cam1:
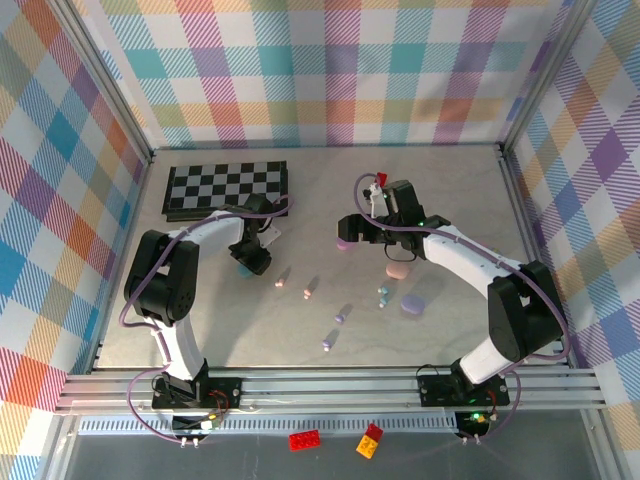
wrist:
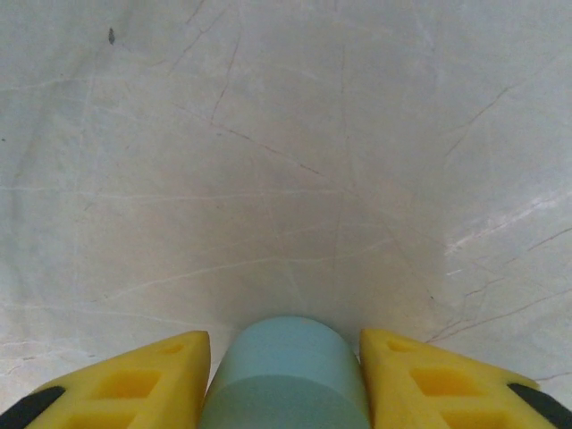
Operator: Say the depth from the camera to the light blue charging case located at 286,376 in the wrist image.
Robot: 69 mm
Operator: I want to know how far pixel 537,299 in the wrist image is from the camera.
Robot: 85 mm
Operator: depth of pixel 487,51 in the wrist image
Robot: 67 mm
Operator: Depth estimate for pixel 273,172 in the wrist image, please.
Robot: 81 mm
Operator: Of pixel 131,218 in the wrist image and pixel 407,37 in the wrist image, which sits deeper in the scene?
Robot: pixel 131,218 in the wrist image
